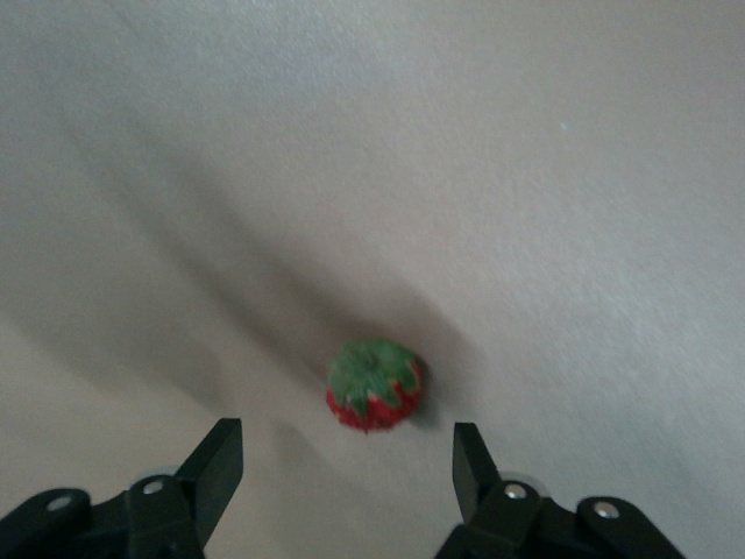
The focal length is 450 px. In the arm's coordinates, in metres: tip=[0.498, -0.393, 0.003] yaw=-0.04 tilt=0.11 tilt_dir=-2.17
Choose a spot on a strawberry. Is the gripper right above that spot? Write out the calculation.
Strawberry: pixel (374, 390)
Where the gripper would land: (350, 442)
Offset right in the image ~ 0.011 m
Offset up in the image ~ 0.027 m
Image right, in the arm's axes = (cos(yaw), sin(yaw)) = (cos(-0.04), sin(-0.04)) = (0.999, -0.040)
Image up, in the arm's axes = (-sin(yaw), cos(yaw)) = (0.040, 0.999)
Move = offset right * image right + offset up * image up = 0.011 * (0.999, -0.040) + 0.027 * (0.040, 0.999) = (0.012, 0.027) m
Goal = tip + move = (0.498, -0.393) + (0.012, 0.027) = (0.510, -0.366) m
Distance to move = sqrt(0.012**2 + 0.027**2) = 0.030 m
Lined up (within 0.02 m)? 0.030 >= 0.02, so no
